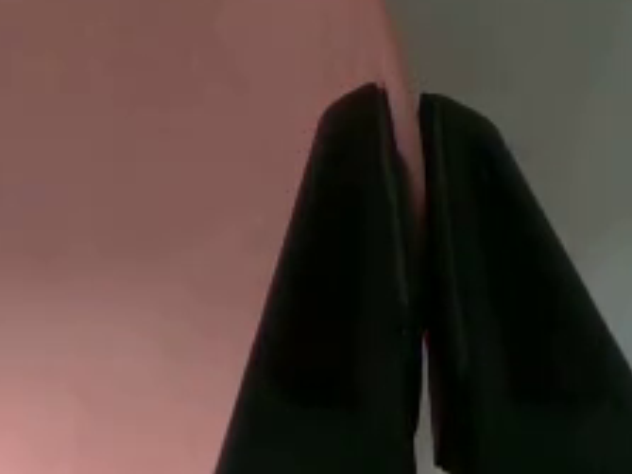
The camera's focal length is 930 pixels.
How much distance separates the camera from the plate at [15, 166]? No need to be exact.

Around 17 cm

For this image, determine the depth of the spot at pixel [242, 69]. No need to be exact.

Around 15 cm

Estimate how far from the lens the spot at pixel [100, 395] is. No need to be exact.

Around 17 cm

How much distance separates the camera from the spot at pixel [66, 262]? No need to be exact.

Around 17 cm

